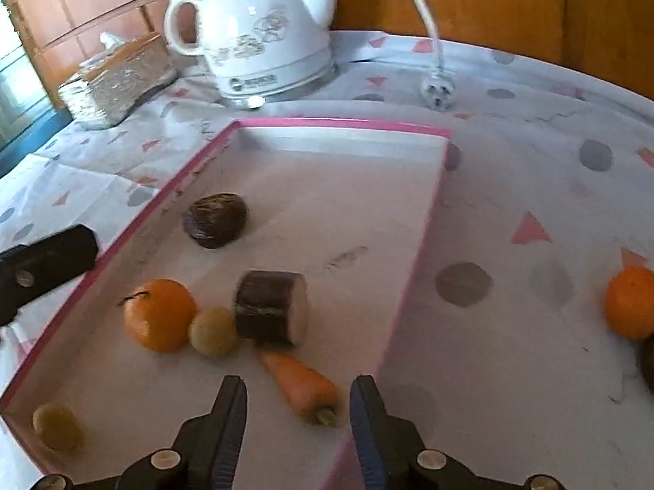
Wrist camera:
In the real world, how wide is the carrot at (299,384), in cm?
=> Around 1.9 cm.
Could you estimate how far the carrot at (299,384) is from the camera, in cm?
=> Around 16.5 cm.
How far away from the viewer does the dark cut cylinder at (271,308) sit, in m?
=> Around 0.171 m.
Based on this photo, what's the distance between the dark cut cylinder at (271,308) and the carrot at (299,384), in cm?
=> Around 3.6 cm.
